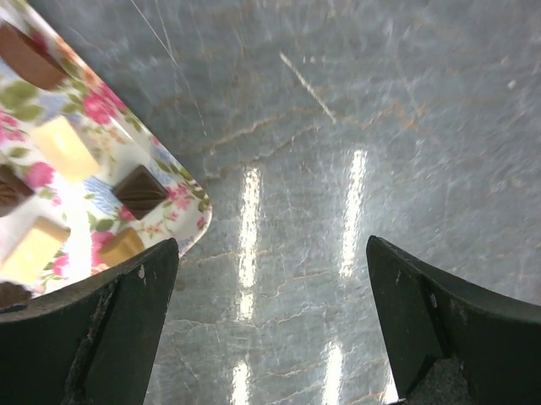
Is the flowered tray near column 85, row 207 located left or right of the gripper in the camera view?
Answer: left
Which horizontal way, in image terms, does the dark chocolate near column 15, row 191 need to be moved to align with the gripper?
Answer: right
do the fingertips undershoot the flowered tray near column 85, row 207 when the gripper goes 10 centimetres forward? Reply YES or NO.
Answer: NO
